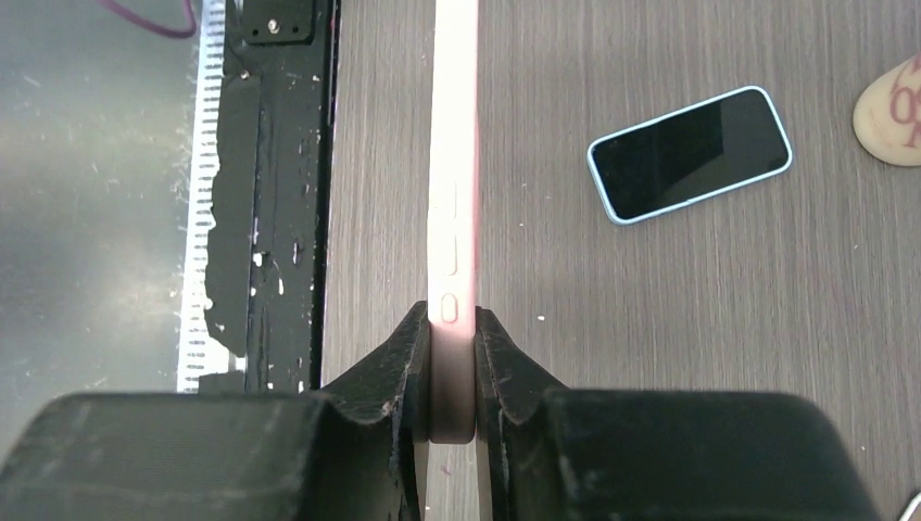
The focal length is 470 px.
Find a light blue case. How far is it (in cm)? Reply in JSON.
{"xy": [753, 87], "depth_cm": 37.8}
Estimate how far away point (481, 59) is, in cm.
42.2
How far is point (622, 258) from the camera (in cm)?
39.1
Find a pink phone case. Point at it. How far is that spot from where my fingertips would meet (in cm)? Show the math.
Where the fingertips would meet: at (453, 315), depth ≈ 14.9 cm
Pink phone case: at (452, 162), depth ≈ 12.4 cm
Forward = object depth − fingertip depth = 12.4 − 14.9 = -2.5 cm
Right of the fingertips ≈ 0.0 cm
Down from the fingertips ≈ -4.3 cm
Distance = √(forward² + right² + down²) = √((-2.5)² + 0.0² + (-4.3)²) = 5.0 cm
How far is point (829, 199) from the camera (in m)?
0.38
